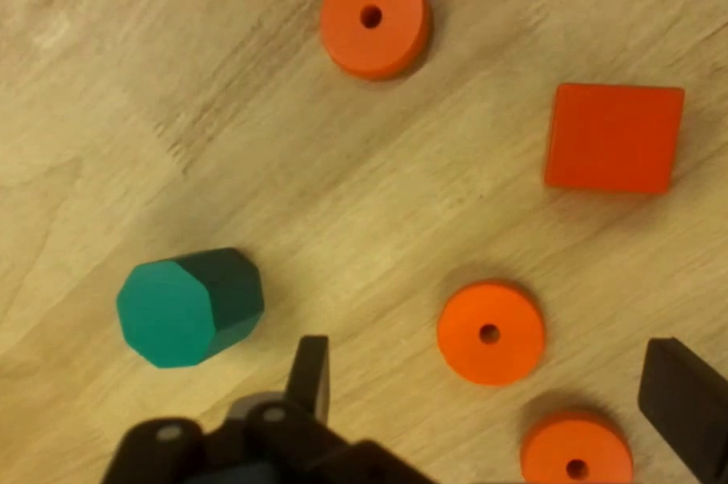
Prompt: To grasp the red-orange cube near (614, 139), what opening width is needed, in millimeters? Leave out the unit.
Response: 33

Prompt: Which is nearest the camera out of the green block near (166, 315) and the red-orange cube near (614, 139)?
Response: red-orange cube

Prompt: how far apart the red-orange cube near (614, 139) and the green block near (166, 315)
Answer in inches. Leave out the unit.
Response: 5.9

